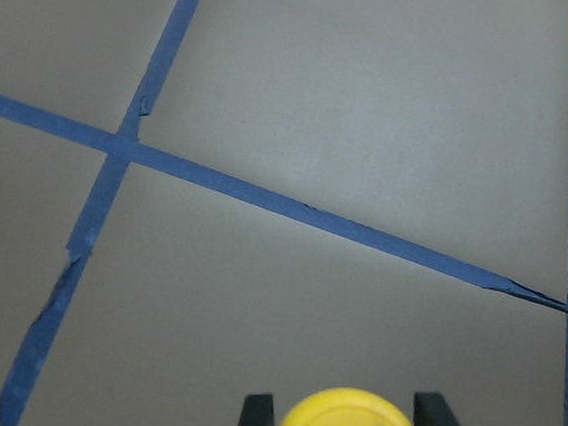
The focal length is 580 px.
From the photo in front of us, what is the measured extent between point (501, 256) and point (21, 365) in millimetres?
228

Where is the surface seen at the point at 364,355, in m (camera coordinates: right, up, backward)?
(0.036, -0.064, -0.258)

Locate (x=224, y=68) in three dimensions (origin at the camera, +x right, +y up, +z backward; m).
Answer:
(-0.030, 0.073, -0.294)

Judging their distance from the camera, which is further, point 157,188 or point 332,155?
point 332,155

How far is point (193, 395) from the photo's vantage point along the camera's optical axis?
231mm

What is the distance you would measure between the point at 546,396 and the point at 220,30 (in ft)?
0.799

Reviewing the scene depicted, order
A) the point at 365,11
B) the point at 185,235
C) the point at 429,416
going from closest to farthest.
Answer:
1. the point at 429,416
2. the point at 185,235
3. the point at 365,11

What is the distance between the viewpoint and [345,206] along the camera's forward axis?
0.284m

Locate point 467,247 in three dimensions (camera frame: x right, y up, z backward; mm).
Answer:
(94, -18, -295)

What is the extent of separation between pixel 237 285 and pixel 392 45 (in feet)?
0.563

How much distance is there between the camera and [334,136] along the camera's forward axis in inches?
11.72

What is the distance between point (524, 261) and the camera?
0.994ft

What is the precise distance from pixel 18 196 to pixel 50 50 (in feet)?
0.242

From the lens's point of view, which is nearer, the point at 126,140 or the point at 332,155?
the point at 126,140

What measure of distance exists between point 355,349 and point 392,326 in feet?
0.071

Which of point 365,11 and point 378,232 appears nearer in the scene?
point 378,232

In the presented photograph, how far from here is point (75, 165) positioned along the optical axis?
253 mm

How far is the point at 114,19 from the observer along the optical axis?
286 millimetres

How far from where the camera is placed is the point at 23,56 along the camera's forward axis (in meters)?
0.265

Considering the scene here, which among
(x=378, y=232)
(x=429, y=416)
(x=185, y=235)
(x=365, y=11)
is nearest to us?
(x=429, y=416)

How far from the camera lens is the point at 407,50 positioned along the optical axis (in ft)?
1.100

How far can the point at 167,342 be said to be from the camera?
0.235 m

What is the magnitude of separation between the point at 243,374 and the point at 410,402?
7.7 cm
